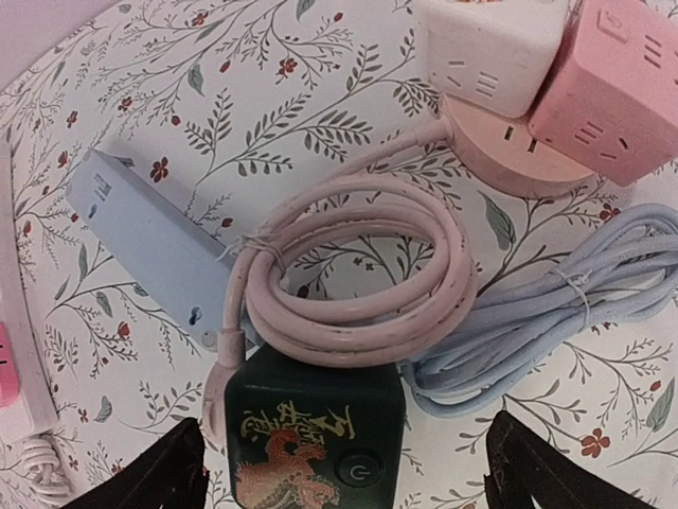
| larger camera distance the surface at (61, 199) or the surface at (448, 468) | the surface at (61, 199) |
| range to the surface at (638, 227) | 0.157 meters |
| range to the surface at (460, 193) | 0.180 meters |
| estimated depth of the surface at (242, 263) | 0.140 meters |
| range delta the surface at (217, 231) minus the surface at (337, 186) | 0.054 meters |
